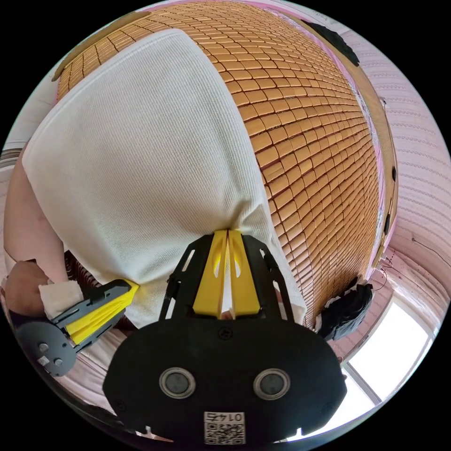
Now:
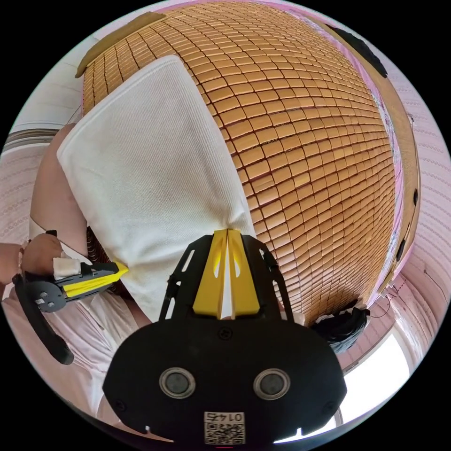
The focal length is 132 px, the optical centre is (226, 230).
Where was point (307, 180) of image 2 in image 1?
[310, 166]
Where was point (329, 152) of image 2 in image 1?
[324, 138]
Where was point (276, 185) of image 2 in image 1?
[285, 173]
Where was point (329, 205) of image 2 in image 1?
[329, 189]
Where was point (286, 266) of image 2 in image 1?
[300, 257]
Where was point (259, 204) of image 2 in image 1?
[272, 194]
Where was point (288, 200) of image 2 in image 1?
[297, 188]
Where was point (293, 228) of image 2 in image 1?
[304, 216]
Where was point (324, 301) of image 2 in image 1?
[331, 285]
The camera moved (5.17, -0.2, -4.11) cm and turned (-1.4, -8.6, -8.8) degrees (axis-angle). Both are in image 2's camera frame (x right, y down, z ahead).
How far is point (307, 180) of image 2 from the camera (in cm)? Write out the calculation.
Same point in image 1: (310, 166)
Lens distortion: too large to triangulate
Depth ≈ 21.8 cm
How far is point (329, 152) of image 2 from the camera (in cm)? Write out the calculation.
Same point in image 1: (324, 138)
Lens distortion: too large to triangulate
Depth ≈ 19.7 cm
